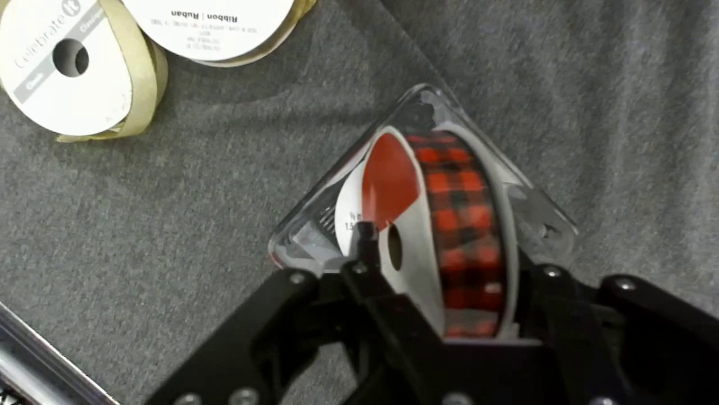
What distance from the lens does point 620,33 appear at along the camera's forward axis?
0.232m

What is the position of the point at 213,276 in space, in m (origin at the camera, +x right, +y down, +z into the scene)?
(-0.092, 0.045, 0.257)

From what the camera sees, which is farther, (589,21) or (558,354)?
(589,21)

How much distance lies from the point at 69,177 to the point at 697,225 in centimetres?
37.8

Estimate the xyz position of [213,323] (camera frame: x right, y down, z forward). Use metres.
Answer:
(-0.093, 0.076, 0.262)

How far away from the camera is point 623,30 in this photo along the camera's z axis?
23.2 cm

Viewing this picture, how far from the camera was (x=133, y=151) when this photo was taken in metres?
0.248

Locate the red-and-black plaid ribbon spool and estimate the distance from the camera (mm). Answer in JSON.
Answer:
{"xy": [467, 225], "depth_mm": 144}

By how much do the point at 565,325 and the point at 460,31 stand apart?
0.189 m

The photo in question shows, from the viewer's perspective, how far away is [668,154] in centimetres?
24.1

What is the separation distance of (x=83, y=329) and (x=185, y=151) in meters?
0.135

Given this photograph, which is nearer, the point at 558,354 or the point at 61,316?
the point at 558,354

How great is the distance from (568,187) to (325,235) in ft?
0.480

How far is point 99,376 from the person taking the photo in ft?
0.879

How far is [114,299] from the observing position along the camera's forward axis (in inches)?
10.26

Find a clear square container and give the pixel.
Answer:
[547, 225]

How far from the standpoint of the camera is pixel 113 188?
0.251 meters

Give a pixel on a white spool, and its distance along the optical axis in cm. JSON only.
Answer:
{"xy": [344, 203], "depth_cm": 21.9}

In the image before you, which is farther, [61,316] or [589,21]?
[61,316]

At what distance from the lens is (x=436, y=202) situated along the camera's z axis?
0.484 feet
